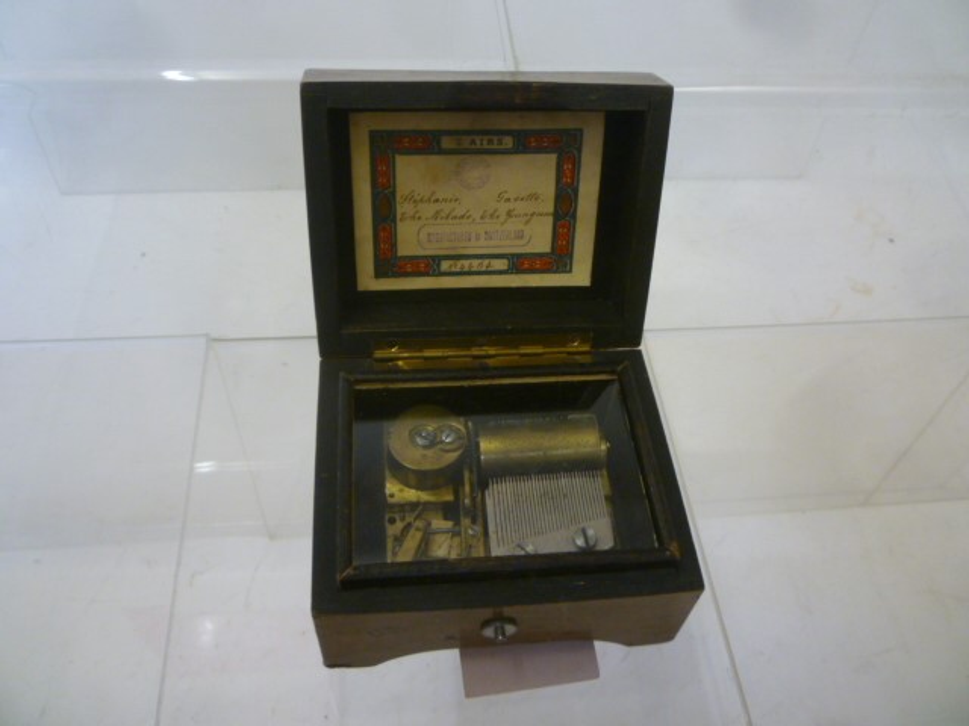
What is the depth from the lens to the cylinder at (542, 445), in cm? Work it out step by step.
Edges: (478, 450), (606, 441)
Physical span across the view ≈ 4.6 cm
Span in the image = sqrt((606 - 478)^2 + (450 - 441)^2) = 128 px
Focal length ≈ 810 px
Depth = focal length * physical span / span in the image = 810 * 4.6 / 128 = 29.1 cm
